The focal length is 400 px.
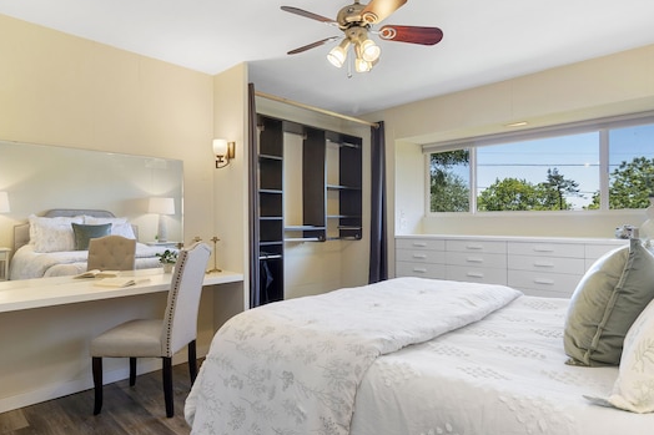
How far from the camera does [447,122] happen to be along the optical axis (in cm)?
418

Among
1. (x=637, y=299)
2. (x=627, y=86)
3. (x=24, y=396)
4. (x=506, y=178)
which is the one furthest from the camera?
(x=506, y=178)

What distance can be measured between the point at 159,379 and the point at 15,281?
1.16 metres

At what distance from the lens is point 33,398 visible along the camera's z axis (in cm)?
256

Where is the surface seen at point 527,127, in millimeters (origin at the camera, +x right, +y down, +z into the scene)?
(2043, -913, 4151)

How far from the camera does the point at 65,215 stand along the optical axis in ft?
8.98

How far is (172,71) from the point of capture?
3.31 metres

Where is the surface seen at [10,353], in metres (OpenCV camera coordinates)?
(-1.99, 0.86, 2.50)

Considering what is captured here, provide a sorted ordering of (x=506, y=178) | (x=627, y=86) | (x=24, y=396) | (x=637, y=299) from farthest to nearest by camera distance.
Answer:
1. (x=506, y=178)
2. (x=627, y=86)
3. (x=24, y=396)
4. (x=637, y=299)

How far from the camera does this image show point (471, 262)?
153 inches

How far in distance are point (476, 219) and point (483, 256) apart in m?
0.89

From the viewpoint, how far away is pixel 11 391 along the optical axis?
2498mm

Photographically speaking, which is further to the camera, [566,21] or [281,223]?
[281,223]

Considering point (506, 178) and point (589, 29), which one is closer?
point (589, 29)

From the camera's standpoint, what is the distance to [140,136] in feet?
10.3

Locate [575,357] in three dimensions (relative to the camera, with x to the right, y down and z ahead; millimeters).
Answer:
(776, 436, 1251)

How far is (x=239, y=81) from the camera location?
3.32 metres

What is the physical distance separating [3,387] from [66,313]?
0.53 metres

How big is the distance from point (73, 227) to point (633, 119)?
4.60 metres

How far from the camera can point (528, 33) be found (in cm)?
282

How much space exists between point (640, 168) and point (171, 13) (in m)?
3.97

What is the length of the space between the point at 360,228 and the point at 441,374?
3718mm
